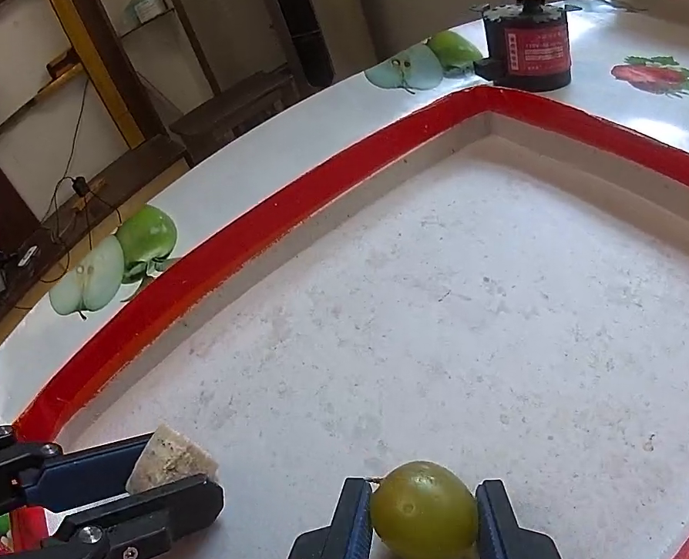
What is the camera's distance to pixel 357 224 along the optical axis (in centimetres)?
22.6

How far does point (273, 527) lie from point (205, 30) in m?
2.006

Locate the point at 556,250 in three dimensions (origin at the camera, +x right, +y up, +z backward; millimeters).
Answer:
(82, 14, -175)

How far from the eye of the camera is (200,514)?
13.0 centimetres

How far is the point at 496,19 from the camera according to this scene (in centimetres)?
26.6

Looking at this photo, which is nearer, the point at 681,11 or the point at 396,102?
the point at 396,102

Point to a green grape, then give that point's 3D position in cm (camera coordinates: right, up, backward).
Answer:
(424, 513), at (1.7, -5.3, -9.8)

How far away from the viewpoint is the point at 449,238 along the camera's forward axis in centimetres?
19.8

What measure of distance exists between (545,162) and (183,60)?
189.5 cm

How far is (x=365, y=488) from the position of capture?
108 millimetres

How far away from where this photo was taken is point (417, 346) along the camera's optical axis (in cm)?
16.4

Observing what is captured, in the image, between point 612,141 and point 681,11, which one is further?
point 681,11

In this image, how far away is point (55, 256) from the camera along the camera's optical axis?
57.18 inches

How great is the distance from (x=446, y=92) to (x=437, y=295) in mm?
195

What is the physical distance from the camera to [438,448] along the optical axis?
0.440ft

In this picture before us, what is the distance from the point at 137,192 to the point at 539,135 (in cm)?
157.9

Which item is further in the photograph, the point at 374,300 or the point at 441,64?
the point at 441,64

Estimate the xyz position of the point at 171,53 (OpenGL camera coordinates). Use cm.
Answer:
(-71.8, 93.6, -168.4)
